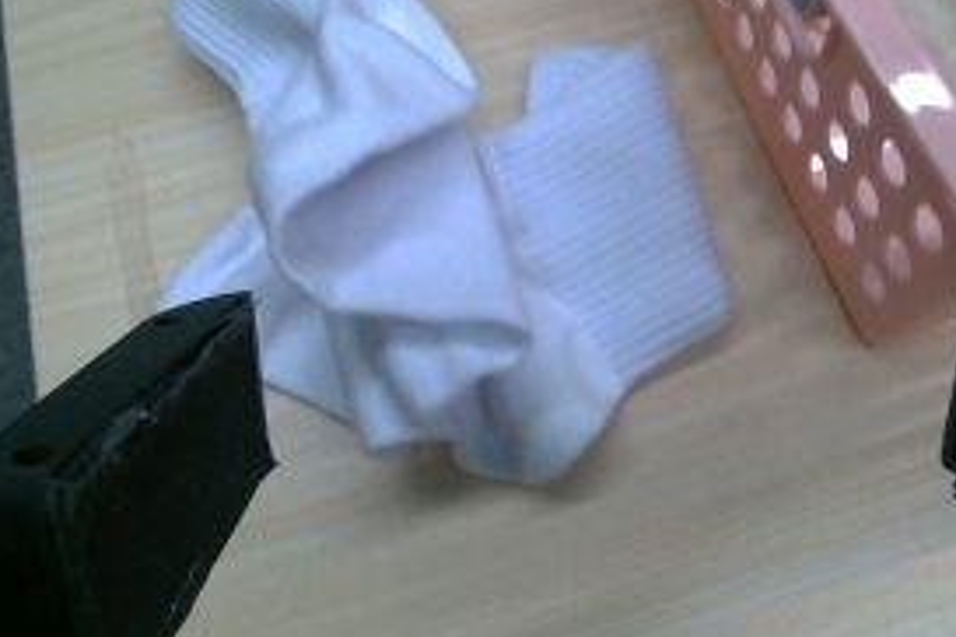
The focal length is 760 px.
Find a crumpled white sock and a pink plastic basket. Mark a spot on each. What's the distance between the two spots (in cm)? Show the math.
Crumpled white sock: at (432, 264), depth ≈ 15.9 cm
Pink plastic basket: at (877, 197), depth ≈ 16.9 cm
Offset across the image ≈ 9.9 cm
Depth offset = 16.9 - 15.9 = 1.0 cm
Straight-line distance = √(offset across the image² + depth offset²) = √(9.9² + 1.0²) = 10.0 cm
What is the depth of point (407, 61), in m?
0.167
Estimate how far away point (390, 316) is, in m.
0.154
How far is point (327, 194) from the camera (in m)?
0.150
